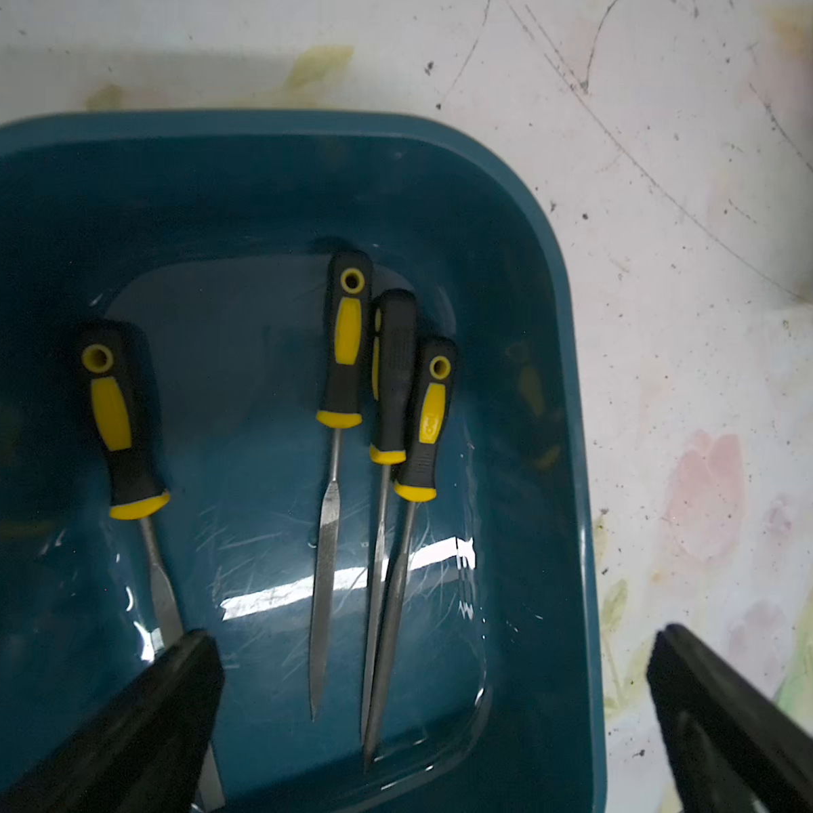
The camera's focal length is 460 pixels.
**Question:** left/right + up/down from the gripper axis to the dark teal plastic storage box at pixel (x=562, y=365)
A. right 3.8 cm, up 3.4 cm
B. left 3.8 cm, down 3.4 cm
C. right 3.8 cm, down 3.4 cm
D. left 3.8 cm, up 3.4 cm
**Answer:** A

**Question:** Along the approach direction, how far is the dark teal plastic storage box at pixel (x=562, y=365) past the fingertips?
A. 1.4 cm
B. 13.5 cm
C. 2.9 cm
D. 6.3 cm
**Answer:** D

